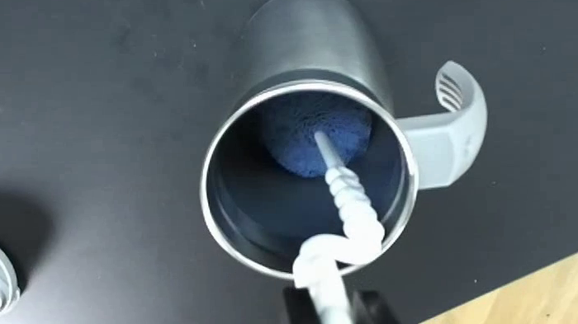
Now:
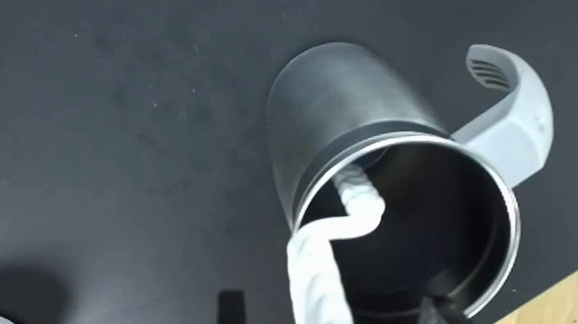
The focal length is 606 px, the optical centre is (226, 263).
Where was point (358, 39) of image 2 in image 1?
[359, 17]
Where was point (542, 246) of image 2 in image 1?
[506, 242]
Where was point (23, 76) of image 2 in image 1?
[28, 7]
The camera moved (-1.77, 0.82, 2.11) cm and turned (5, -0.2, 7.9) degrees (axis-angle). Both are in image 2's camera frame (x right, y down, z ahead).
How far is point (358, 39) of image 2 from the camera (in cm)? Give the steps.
In image 1: (359, 17)
Lens distortion: small
Without the rotation = (359, 17) rotated by (-5, 0.2, -7.9) degrees = (327, 61)
Shift in x = 327 - 358 = -31 px
Pixels from centre = 327 - 226 = 101 px
Depth = (focal length * move right - pixels from centre * move ahead) / shift = (606 * (-1.77) - 101 * 2.11) / (-31) = (-1072.62 - 213.11) / (-31) = -1285.73 / (-31) = 41.5 cm
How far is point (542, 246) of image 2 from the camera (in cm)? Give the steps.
In image 1: (506, 242)
Lens distortion: small
Without the rotation = (506, 242) rotated by (-5, 0.2, -7.9) degrees = (506, 256)
Shift in x = 506 - 542 = -36 px
Pixels from centre = 506 - 226 = 280 px
Depth = (focal length * move right - pixels from centre * move ahead) / shift = (606 * (-1.77) - 280 * 2.11) / (-36) = (-1072.62 - 590.8) / (-36) = -1663.42 / (-36) = 46.2 cm
